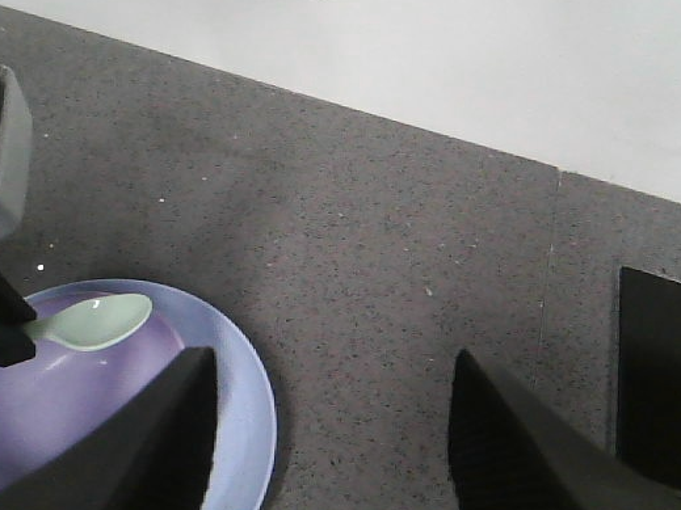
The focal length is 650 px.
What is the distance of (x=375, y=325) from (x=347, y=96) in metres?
0.254

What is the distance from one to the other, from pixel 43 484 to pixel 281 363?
15.49 inches

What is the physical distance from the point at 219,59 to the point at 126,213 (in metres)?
0.207

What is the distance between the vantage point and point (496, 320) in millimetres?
508

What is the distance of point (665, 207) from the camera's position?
600 mm

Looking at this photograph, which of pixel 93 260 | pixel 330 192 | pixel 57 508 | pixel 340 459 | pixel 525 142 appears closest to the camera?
pixel 57 508

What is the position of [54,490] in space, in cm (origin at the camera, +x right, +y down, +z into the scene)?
(-3.1, 2.6, 7.3)

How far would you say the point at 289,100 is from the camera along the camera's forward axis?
643 mm

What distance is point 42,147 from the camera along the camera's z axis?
57.1 cm

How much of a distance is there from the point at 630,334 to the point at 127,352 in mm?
367

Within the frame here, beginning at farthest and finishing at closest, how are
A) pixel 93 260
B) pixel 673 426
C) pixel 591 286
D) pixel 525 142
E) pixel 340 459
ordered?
pixel 525 142
pixel 591 286
pixel 93 260
pixel 673 426
pixel 340 459

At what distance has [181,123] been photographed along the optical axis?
60.8 centimetres

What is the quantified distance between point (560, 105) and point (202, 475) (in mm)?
535

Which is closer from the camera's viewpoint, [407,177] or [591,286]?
[591,286]

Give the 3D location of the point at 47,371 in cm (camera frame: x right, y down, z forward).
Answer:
(-18.6, 7.4, 42.5)

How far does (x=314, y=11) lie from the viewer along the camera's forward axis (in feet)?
1.901

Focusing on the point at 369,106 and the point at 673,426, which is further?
the point at 369,106

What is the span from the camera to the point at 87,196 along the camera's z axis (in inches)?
21.36

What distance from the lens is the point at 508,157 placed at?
621mm

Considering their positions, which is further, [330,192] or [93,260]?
[330,192]

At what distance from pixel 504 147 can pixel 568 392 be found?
248 millimetres

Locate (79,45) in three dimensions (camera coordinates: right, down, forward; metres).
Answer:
(-0.262, -0.212, 0.661)

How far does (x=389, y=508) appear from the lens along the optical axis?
0.412 metres
